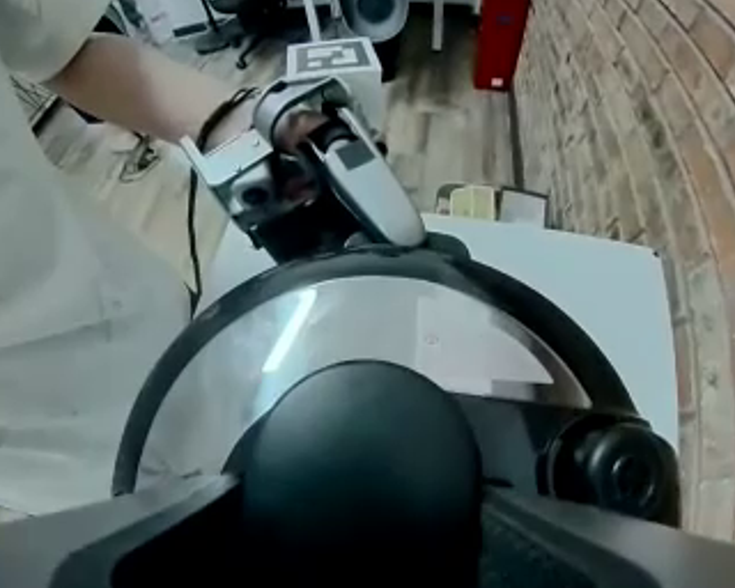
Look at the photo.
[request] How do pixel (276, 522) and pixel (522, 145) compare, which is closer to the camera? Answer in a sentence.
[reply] Pixel (276, 522) is the nearer one.
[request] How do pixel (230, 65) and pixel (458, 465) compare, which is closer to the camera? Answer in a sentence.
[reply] Pixel (458, 465) is the nearer one.
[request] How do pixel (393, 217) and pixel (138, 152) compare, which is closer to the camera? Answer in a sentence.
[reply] Pixel (393, 217) is the nearer one.
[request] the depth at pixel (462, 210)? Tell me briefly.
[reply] Somewhere near 87 centimeters.
